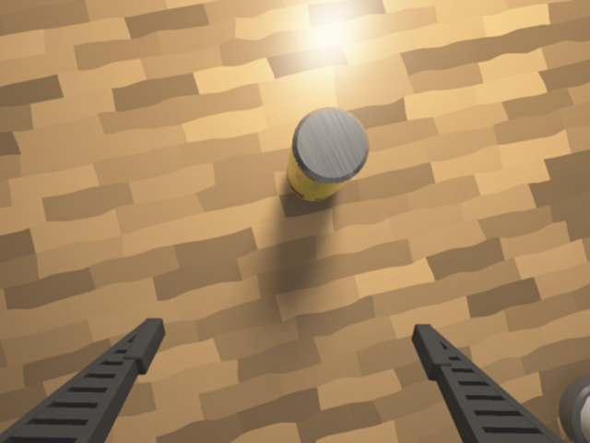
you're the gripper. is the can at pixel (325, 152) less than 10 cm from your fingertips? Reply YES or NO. NO
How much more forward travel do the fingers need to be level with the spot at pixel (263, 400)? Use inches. 5.4 in
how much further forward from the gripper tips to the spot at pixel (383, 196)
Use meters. 0.265 m
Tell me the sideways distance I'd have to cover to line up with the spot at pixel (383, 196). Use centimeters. Right 11.2 cm
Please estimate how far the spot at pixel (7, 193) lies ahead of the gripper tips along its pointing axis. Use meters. 0.236 m
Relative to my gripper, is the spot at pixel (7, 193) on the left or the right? Left
